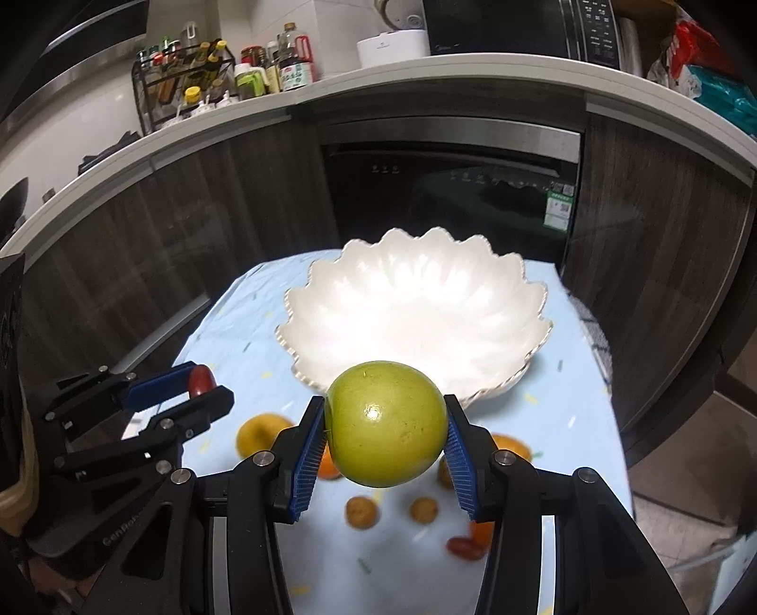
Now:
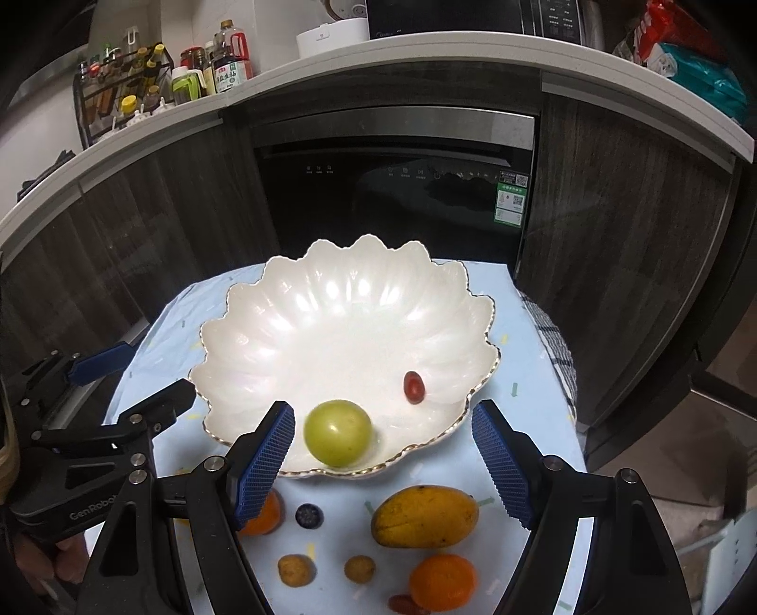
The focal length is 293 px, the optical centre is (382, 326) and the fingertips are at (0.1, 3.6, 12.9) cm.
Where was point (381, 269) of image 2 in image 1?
[449, 257]
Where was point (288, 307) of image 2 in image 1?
[364, 285]
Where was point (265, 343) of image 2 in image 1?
[343, 313]
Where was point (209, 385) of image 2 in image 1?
[295, 341]
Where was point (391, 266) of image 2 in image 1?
[458, 255]
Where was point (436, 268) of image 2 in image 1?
[496, 260]
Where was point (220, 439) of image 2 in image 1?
[310, 382]
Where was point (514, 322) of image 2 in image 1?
[560, 311]
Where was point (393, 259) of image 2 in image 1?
[459, 250]
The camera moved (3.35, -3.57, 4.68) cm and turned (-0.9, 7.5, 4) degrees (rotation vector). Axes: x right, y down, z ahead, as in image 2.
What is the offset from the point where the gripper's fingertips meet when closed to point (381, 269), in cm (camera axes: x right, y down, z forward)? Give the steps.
In image 1: (449, 257)
Lens distortion: too large to triangulate
Depth by eye ≈ 34.8 cm
Right of the camera ≈ -0.2 cm
Down from the camera ≈ -6.9 cm
From the fingertips = (right, down, depth) - fingertips = (-0.2, -6.9, 34.8) - (0.1, 3.6, 12.9) = (-0.3, -10.5, 21.9) cm
Would the fingertips close on that exact spot? no
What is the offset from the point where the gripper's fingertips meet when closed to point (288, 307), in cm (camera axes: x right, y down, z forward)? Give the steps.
In image 1: (364, 285)
Lens distortion: too large to triangulate
Depth by eye ≈ 34.1 cm
Right of the camera ≈ -11.4 cm
Down from the camera ≈ -2.3 cm
From the fingertips = (right, down, depth) - fingertips = (-11.4, -2.3, 34.1) - (0.1, 3.6, 12.9) = (-11.5, -5.9, 21.2) cm
Would the fingertips close on that exact spot? no
